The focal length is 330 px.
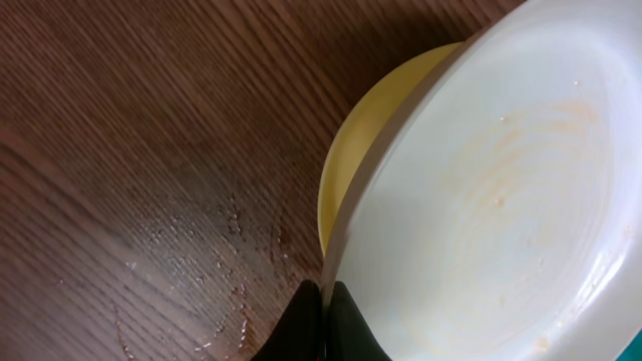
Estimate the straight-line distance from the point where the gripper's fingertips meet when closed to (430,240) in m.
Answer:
0.038

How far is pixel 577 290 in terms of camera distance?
12.5cm

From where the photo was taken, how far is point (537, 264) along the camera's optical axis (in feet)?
0.379

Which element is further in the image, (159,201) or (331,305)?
(159,201)

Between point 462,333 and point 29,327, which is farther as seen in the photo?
point 29,327

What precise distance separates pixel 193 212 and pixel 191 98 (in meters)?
0.068

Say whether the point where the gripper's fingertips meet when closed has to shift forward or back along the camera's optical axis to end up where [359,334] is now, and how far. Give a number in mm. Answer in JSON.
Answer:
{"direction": "back", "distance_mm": 32}

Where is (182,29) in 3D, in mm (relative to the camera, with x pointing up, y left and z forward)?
(87, 81, 184)

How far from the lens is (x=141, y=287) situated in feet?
0.673

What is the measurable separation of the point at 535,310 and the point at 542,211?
0.042 m

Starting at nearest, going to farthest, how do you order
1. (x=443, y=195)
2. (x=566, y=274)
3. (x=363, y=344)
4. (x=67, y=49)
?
1. (x=363, y=344)
2. (x=443, y=195)
3. (x=566, y=274)
4. (x=67, y=49)

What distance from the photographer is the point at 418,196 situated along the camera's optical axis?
3.84 inches

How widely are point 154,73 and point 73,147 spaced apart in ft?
0.213

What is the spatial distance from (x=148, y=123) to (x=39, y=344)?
0.520 feet

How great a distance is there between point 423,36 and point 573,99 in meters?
0.117

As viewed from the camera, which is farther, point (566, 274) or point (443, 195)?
point (566, 274)

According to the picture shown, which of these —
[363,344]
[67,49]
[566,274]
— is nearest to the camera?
[363,344]

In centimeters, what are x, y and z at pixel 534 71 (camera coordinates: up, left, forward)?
(3.2, -6.1, 9.3)

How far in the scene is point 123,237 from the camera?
199 millimetres

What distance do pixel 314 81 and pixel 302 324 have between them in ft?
0.512

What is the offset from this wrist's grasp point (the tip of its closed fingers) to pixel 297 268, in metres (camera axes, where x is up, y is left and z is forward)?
(-0.023, 0.016, 0.117)

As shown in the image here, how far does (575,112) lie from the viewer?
0.101 m

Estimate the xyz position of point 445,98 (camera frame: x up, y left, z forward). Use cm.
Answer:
(2.3, -3.4, 9.0)

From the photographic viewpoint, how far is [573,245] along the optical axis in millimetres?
117

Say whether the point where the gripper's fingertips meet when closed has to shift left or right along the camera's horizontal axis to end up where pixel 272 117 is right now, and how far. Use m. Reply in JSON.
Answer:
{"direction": "left", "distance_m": 0.030}

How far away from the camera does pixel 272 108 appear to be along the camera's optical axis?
0.196 metres

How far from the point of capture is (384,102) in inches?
6.32
